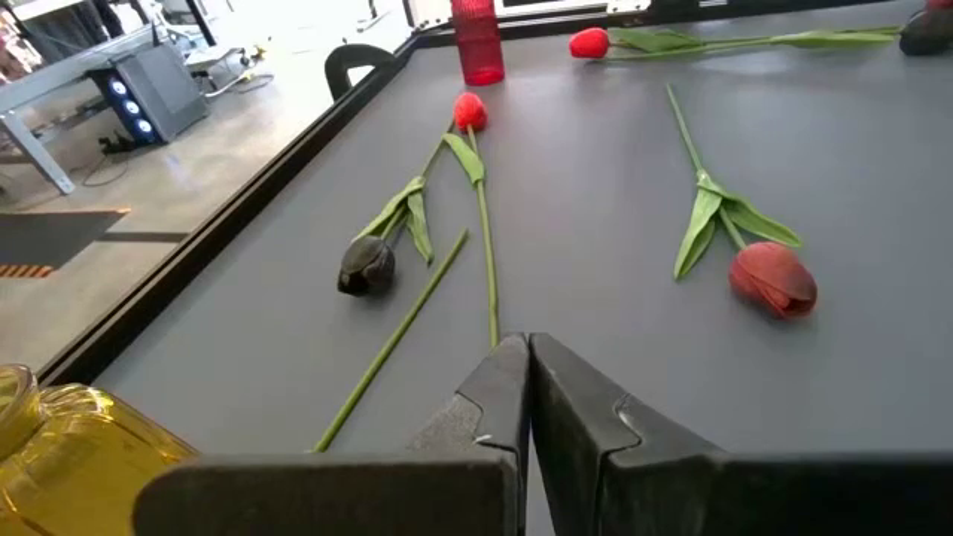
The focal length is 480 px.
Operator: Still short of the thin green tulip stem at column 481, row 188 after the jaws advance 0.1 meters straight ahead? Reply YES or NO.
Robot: YES
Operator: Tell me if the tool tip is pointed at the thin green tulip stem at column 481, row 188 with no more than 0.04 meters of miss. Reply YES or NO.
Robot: YES
